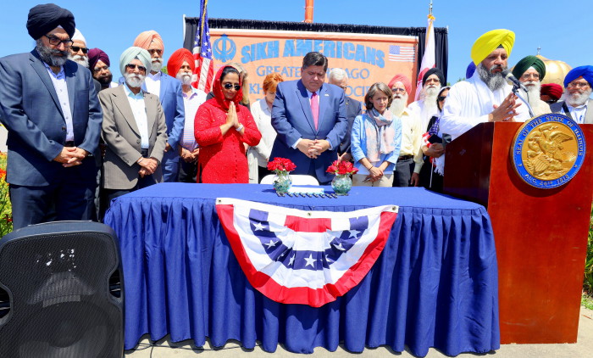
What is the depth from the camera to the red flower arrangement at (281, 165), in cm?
218.6
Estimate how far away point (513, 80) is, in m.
2.072
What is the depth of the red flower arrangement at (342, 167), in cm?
221.9
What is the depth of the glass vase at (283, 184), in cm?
218.2
